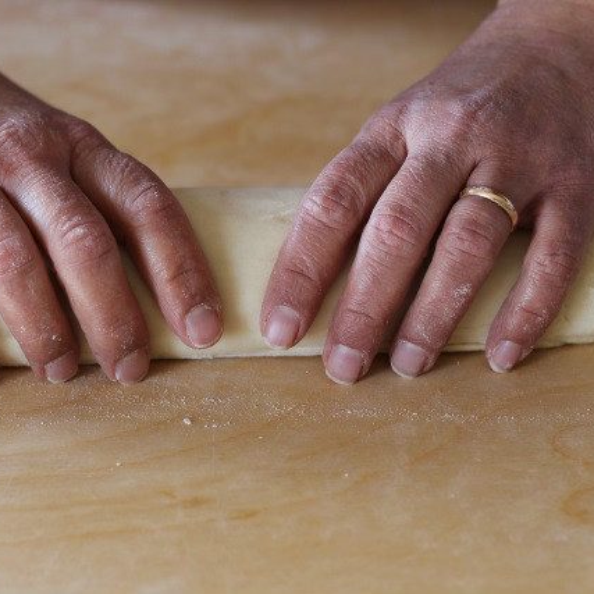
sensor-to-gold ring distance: 50.9 cm.
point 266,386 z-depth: 52.2 cm.
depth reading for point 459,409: 50.7 cm.
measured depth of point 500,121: 53.0 cm.
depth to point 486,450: 49.1 cm.
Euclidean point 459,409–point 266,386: 6.4 cm.
